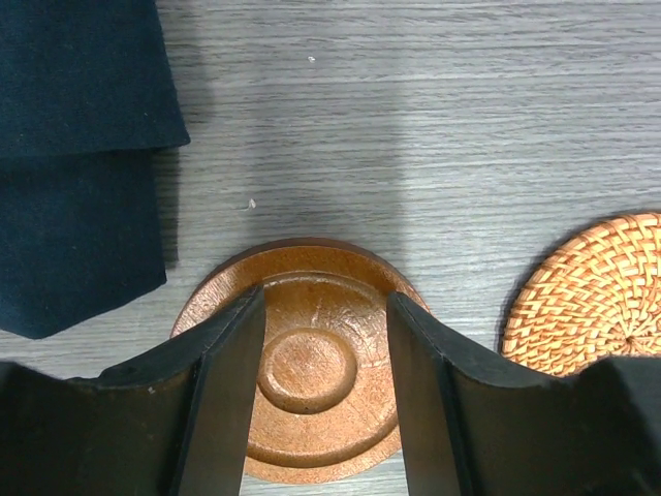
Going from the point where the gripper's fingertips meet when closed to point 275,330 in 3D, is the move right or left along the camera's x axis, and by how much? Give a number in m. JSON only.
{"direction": "left", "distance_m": 0.018}

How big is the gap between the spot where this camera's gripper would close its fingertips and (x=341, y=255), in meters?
0.016

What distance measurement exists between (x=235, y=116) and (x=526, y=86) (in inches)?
4.03

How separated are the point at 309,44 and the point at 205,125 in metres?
0.044

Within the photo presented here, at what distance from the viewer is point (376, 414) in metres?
0.163

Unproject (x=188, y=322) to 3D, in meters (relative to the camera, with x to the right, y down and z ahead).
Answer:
(-0.052, 0.027, 0.149)

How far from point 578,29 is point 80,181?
0.167 metres

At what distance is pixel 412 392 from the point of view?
100mm

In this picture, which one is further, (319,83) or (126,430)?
(319,83)

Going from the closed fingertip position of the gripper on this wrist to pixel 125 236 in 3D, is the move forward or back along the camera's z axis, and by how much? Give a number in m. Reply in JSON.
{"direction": "back", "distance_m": 0.023}

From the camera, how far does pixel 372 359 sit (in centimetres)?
15.7

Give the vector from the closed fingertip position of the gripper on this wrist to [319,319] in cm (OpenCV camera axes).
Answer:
(-0.2, 0.9, 0.2)

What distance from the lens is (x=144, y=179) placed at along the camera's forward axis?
0.127 metres

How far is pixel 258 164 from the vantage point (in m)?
0.144

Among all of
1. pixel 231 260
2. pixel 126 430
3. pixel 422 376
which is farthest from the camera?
pixel 231 260

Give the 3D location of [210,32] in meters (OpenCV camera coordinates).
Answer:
(-0.039, -0.070, 0.130)

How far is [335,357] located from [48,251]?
0.101 meters

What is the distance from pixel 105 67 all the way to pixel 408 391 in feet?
0.385

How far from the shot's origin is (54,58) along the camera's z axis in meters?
0.099

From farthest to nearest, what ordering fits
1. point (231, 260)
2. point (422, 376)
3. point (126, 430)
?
point (231, 260), point (422, 376), point (126, 430)

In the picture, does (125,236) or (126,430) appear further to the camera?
(125,236)

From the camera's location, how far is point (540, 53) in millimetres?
139

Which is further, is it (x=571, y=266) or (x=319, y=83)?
(x=571, y=266)

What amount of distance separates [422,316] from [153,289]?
0.304 ft

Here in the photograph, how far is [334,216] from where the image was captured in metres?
0.152

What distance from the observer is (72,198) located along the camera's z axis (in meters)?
0.112

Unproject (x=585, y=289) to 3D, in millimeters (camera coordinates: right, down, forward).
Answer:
(103, 16, 162)
